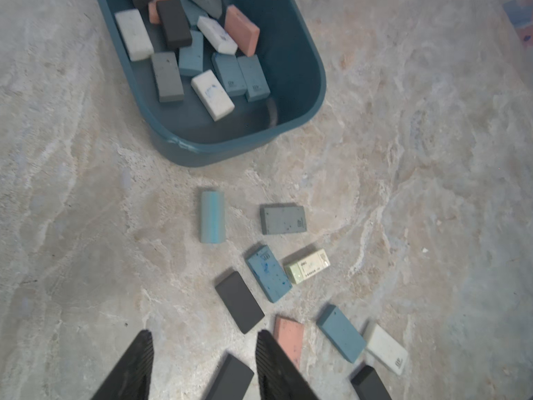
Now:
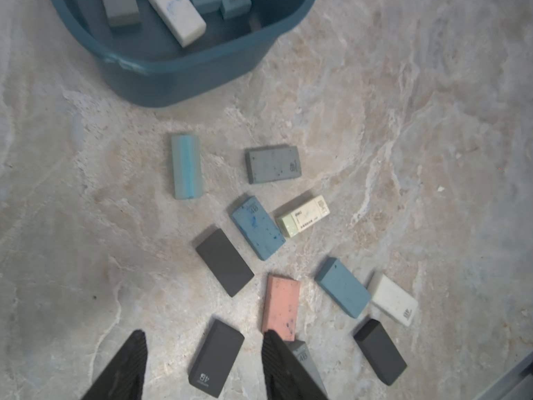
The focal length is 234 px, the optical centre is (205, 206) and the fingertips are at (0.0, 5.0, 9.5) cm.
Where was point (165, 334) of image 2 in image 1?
[183, 364]
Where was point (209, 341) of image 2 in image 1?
[222, 374]
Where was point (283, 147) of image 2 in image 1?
[292, 205]
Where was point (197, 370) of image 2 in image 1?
out of view
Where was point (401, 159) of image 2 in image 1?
[390, 222]
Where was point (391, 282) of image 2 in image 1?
[384, 332]
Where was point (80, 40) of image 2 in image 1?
[150, 123]
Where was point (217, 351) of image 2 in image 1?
[229, 383]
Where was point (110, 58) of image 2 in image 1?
[172, 140]
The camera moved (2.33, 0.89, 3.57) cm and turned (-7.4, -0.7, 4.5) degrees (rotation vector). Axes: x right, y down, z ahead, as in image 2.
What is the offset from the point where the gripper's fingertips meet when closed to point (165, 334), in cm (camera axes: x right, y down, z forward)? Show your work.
Same point in image 1: (183, 364)
Lens distortion: small
Corrected for the turn = (183, 364) rotated by (7.4, 0.7, -4.5) degrees = (198, 324)
Shift in x = 198 - 165 = 33 px
Pixels from centre = 198 - 205 = -7 px
Depth = (focal length · move right - pixels from centre · move ahead) / shift = (234 · 2.33 - (-7) · 3.57) / 33 = (545.22 - (-24.99)) / 33 = 570.21 / 33 = 17.3 cm
Right of the camera ≈ -3.0 cm
Down from the camera ≈ 8.9 cm
Offset = (right, down, depth) - fingertips = (-3.0, 8.9, 17.3) - (0.0, 5.0, 9.5) = (-3.0, 3.9, 7.8) cm
Is that point where the fingertips would close? no
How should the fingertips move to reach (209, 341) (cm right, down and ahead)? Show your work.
Same point in image 1: (222, 374)
Lens distortion: small
Corrected for the turn = (222, 374) rotated by (7.4, 0.7, -4.5) degrees = (234, 330)
Shift in x = 234 - 209 = 25 px
Pixels from centre = 234 - 205 = 29 px
Depth = (focal length · move right - pixels from centre · move ahead) / shift = (234 · 2.33 - 29 · 3.57) / 25 = (545.22 - 103.53) / 25 = 441.69 / 25 = 17.7 cm
Right of the camera ≈ 0.3 cm
Down from the camera ≈ 9.6 cm
Offset = (right, down, depth) - fingertips = (0.3, 9.6, 17.7) - (0.0, 5.0, 9.5) = (0.3, 4.6, 8.2) cm
Is that point where the fingertips would close? no
